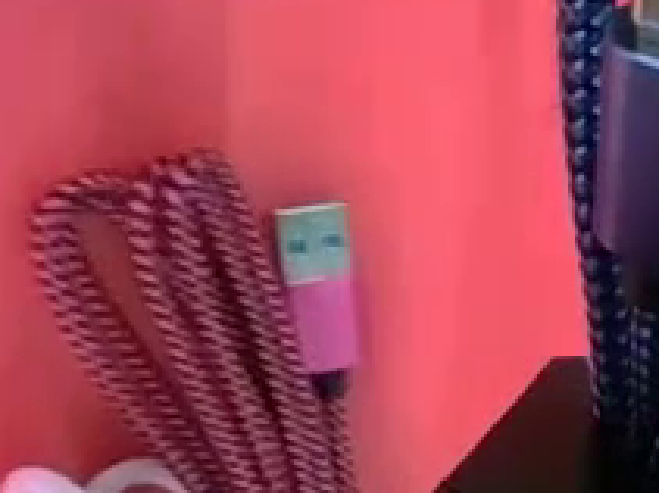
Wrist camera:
Give me the depth of the spot at column 470, row 135. Answer in cm. Answer in JSON.
Answer:
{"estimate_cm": 18.6}
dist the spot at column 470, row 135 to the spot at column 607, row 379, in cm? Answer in JSON.
Answer:
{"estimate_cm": 10.9}
Distance between the spot at column 82, row 273 and the spot at column 504, row 297 please
Answer in cm. Answer in JSON.
Answer:
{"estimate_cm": 7.9}
Where along the depth axis is the spot at column 260, row 351, counting from the camera, in cm? Answer in JSON.
Answer:
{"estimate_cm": 16.9}
Which is closer to where the photo was taken from, the spot at column 82, row 273 or the spot at column 504, row 297? Answer in JSON.
Answer:
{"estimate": "spot at column 82, row 273"}
what is distance between the spot at column 260, row 351 and the spot at column 448, row 7
Answer in cm. Answer in JSON.
Answer:
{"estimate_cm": 6.8}
From the camera's point of view, is the spot at column 607, row 379 or the spot at column 448, row 7 farther away? Answer in JSON.
Answer:
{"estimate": "spot at column 448, row 7"}
